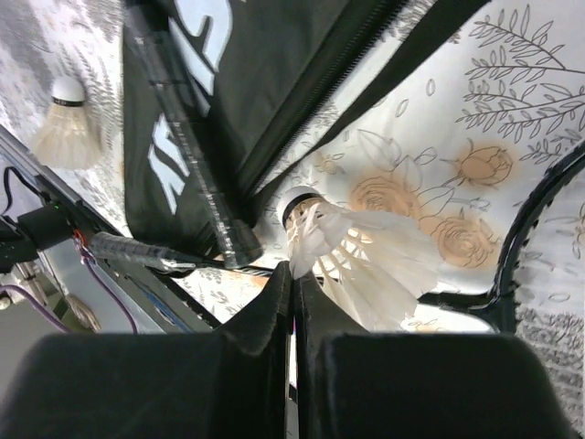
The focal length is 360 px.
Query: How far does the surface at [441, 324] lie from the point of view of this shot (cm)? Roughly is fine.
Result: 20 centimeters
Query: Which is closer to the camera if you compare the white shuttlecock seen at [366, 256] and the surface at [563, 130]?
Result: the surface at [563, 130]
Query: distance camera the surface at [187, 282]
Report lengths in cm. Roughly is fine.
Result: 40 centimeters
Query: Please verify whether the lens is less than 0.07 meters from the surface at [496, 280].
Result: no
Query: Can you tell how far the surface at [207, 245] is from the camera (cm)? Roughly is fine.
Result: 30 centimeters
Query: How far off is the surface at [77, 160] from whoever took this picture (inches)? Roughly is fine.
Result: 14 inches
